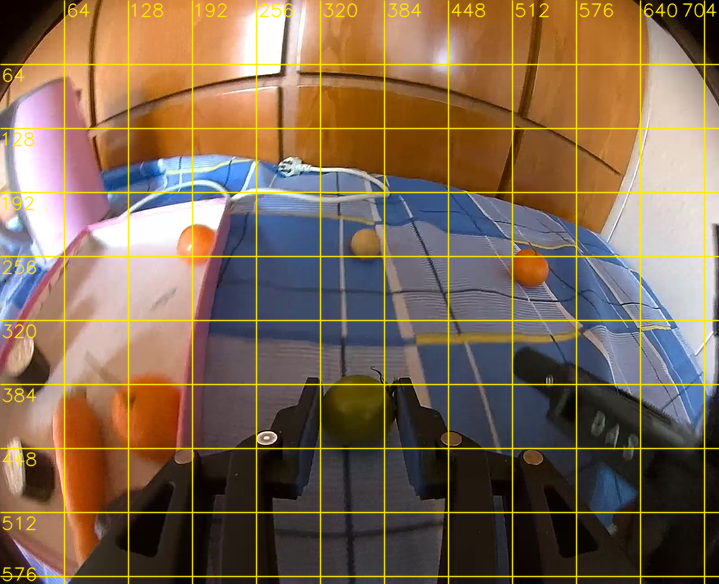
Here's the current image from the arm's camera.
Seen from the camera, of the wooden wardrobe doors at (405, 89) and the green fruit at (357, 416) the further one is the wooden wardrobe doors.
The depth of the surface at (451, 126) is 34.9 centimeters.
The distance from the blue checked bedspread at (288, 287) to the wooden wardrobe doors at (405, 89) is 35.5 centimeters.
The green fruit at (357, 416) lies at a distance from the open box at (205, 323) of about 10.7 centimeters.
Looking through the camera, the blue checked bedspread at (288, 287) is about 19.3 centimeters away.
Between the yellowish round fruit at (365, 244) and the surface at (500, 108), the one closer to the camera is the yellowish round fruit at (365, 244).
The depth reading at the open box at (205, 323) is 14.7 centimeters.
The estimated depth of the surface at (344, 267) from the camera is 21.6 centimeters.
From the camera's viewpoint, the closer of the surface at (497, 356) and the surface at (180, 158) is the surface at (497, 356).
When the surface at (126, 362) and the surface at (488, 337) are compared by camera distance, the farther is the surface at (488, 337).
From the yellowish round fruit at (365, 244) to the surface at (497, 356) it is 13.5 centimeters.
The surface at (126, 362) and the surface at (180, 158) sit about 36.9 centimeters from each other.
